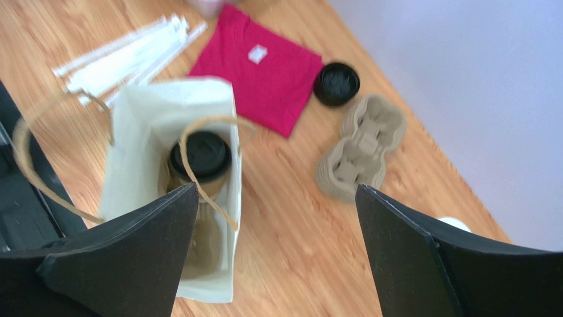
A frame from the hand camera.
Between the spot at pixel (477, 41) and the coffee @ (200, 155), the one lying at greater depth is the spot at pixel (477, 41).
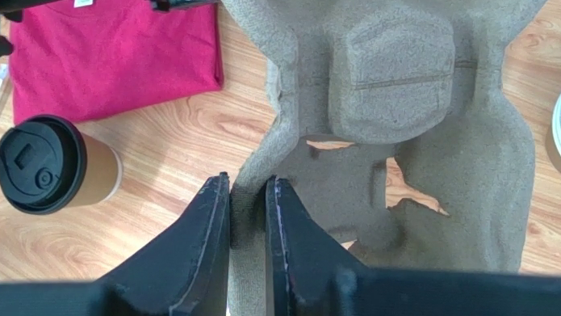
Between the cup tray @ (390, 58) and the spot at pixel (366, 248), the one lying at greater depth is the spot at pixel (366, 248).
